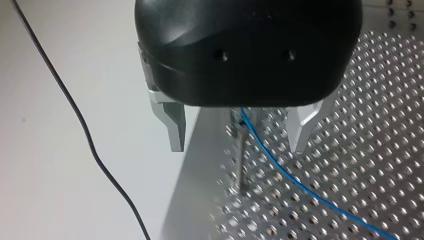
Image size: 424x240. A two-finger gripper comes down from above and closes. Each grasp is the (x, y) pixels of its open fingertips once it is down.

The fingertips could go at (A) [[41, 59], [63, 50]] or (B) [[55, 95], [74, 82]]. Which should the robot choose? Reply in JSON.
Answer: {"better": "B", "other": "off_balance"}

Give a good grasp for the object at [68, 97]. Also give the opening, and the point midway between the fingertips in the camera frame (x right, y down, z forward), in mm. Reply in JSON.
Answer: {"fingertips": [[56, 102], [81, 90]], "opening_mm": 28, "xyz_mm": [-159, -36, 332]}

